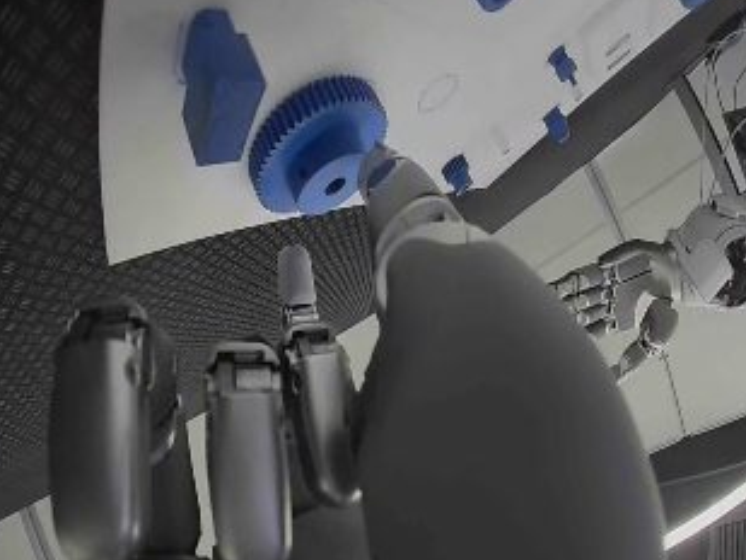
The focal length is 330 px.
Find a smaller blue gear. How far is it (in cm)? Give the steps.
Pixel: (310, 150)
Edge pixels: (277, 211), (354, 77)
Size in the image = √((354 - 277)² + (211 - 77)²) = 155 px
Physical size ≈ 5.8 cm
Distance from the camera = focal length × physical size / size in the image = 330 × 5.8 / 155 = 12.3 cm
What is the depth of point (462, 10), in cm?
10.9
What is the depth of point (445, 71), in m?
0.145
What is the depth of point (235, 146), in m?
0.071
